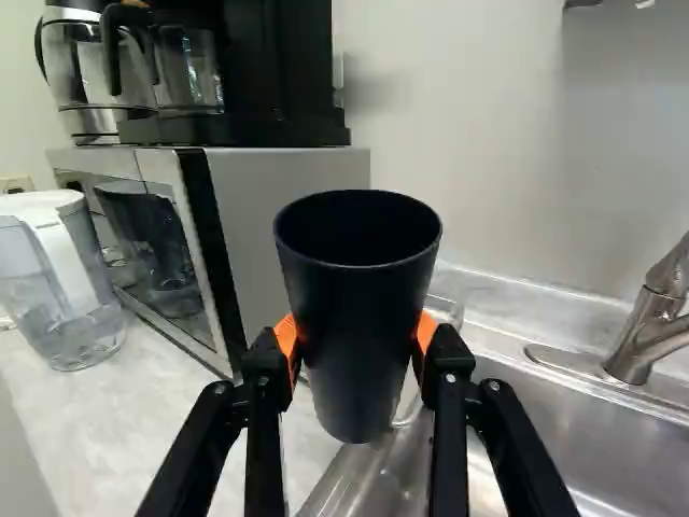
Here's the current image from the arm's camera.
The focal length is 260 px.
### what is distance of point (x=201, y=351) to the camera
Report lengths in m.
roughly 0.369 m

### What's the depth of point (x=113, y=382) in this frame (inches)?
roughly 14.0 in

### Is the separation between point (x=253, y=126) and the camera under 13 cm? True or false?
false

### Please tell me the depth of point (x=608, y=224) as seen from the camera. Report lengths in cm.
roughly 39.9 cm

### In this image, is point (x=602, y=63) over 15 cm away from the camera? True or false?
true

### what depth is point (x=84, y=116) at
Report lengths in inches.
roughly 16.2 in

